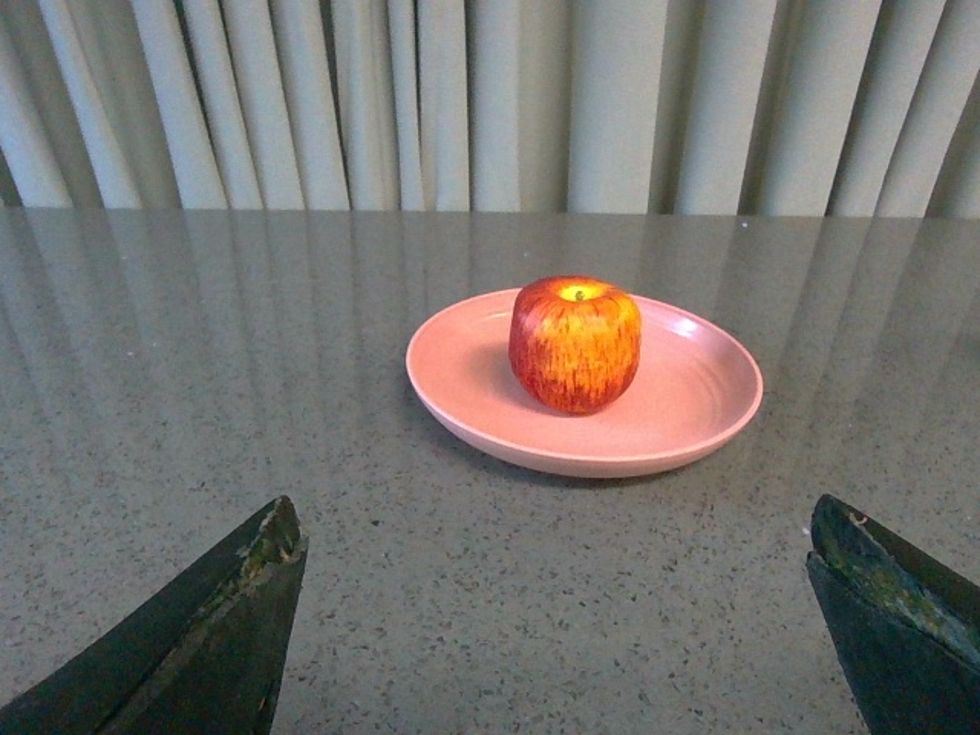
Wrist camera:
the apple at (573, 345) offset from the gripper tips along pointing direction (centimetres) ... 18.8
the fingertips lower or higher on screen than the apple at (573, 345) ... lower
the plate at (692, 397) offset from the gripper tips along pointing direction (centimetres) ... 21.7
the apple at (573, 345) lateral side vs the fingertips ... right
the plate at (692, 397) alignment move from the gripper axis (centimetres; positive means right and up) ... (+10.7, -11.4)
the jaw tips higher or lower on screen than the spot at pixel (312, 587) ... higher
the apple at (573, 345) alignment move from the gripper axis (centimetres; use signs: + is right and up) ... (+3.2, -6.6)
